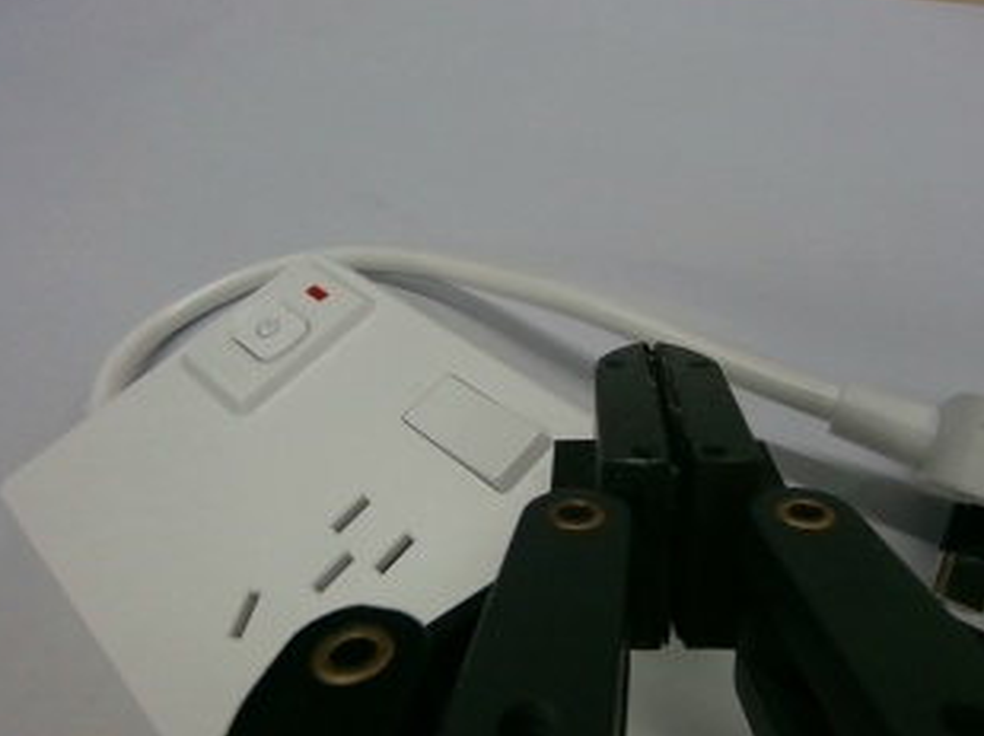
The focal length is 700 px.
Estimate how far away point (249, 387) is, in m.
0.146
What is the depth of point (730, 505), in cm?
7.6
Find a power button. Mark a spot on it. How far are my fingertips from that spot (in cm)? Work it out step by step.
Where the fingertips would meet: pixel (645, 396), depth: about 11.2 cm
Power button: pixel (265, 329), depth: about 15.6 cm
Forward = object depth - fingertip depth = 15.6 - 11.2 = 4.4 cm
Right of the fingertips: about -8.2 cm
Down from the fingertips: about -1.3 cm
Straight-line distance = sqrt(forward^2 + right^2 + down^2) = sqrt(4.4^2 + (-8.2)^2 + (-1.3)^2) = 9.4 cm
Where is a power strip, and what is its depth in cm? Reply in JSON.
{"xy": [304, 476], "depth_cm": 13.1}
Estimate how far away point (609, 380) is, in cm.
9.6
